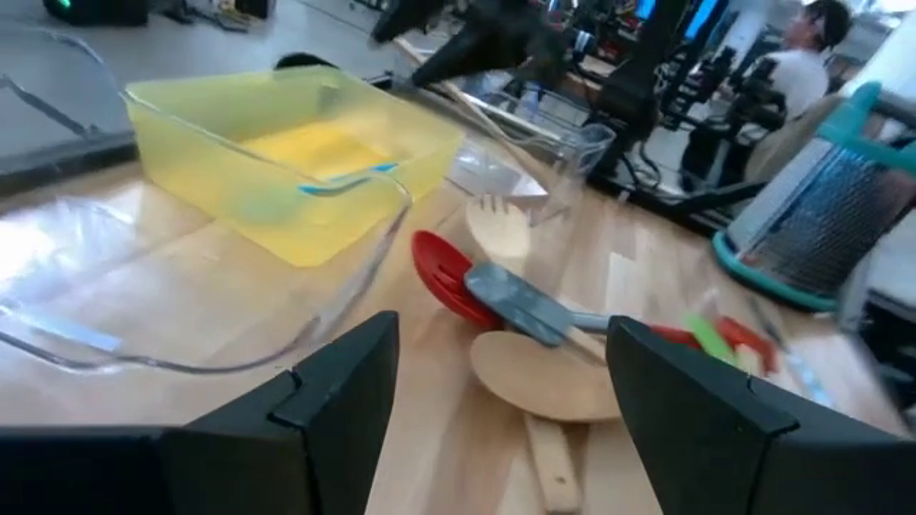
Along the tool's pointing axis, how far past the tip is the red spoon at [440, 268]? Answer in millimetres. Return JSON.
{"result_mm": 228}

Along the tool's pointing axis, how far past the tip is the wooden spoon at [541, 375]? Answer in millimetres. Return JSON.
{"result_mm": 160}

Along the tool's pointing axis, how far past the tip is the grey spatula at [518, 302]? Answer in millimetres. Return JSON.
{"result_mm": 219}

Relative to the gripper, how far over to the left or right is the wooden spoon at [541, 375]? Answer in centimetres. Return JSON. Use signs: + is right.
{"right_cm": 4.1}

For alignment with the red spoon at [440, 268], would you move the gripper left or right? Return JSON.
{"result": "left"}

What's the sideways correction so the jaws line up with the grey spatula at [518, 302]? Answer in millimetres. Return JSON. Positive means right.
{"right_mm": 32}

